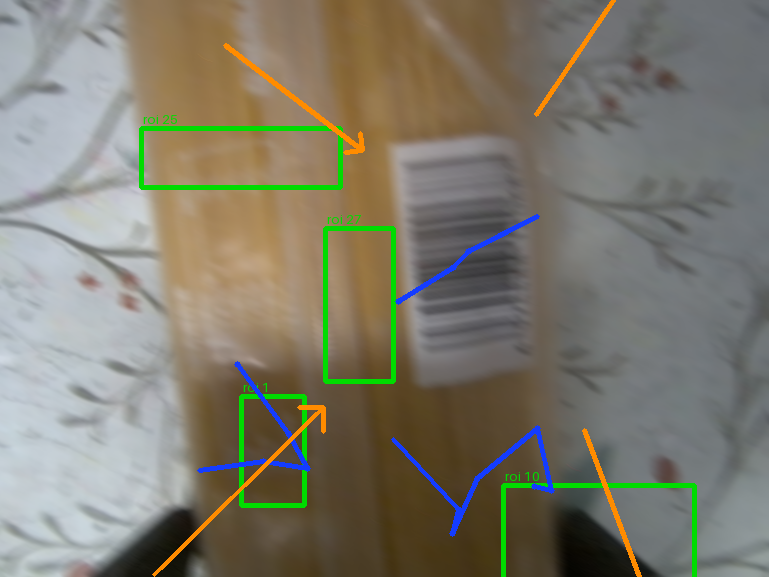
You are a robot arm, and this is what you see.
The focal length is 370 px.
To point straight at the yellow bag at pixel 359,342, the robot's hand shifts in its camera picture up.
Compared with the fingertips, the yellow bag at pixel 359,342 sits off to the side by 0.2 centimetres left.
